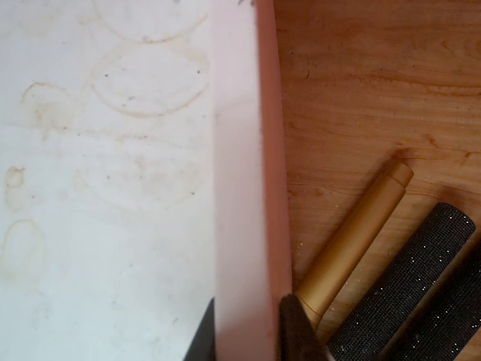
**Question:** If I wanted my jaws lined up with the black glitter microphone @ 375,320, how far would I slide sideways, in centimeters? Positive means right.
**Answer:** +12.0

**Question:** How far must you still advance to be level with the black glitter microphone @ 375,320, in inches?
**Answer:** 5.0

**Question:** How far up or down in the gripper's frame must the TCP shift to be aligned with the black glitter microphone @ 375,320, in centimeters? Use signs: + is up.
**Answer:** -18.7

